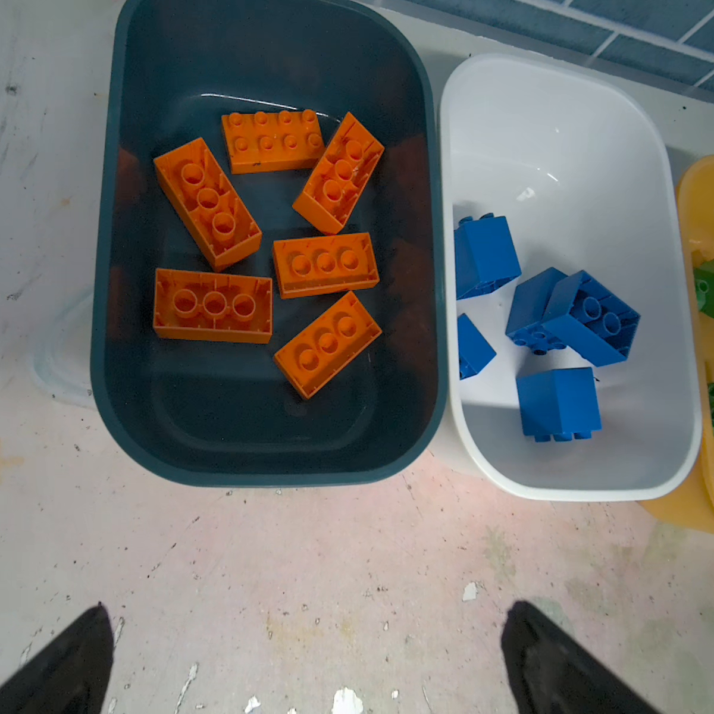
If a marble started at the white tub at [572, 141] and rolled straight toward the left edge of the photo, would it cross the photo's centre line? yes
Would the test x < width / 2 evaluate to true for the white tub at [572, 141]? no
